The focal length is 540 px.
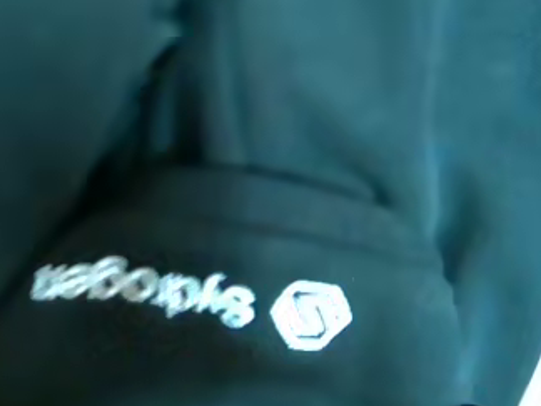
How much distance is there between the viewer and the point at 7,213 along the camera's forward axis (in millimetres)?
127

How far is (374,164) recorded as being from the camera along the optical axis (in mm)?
143

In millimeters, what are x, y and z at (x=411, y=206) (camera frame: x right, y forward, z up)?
(37, 150, -1)

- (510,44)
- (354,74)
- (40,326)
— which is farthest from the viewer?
(510,44)

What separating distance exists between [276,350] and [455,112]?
8.3 centimetres

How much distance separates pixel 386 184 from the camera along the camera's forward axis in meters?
0.14

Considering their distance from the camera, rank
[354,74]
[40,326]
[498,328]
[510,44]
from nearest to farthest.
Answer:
1. [40,326]
2. [354,74]
3. [510,44]
4. [498,328]

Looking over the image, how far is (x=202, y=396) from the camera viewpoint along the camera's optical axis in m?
0.12

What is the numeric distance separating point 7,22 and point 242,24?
0.176ft

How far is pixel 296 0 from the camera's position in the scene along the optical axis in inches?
5.10

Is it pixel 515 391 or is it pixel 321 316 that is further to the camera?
pixel 515 391

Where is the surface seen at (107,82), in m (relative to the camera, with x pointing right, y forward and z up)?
(-0.039, 0.126, 0.029)

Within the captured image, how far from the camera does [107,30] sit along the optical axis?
0.405 ft

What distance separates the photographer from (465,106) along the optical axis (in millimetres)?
159

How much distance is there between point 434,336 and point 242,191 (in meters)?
0.06

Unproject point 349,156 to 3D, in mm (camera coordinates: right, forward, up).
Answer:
(19, 140, 11)

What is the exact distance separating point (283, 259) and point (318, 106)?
3.8cm

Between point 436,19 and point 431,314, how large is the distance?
75 millimetres

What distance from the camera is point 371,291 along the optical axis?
0.14m

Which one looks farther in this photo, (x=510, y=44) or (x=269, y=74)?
(x=510, y=44)

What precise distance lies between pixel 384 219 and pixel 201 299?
0.05m

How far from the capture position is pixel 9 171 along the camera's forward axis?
12.5 cm

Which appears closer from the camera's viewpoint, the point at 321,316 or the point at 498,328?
the point at 321,316
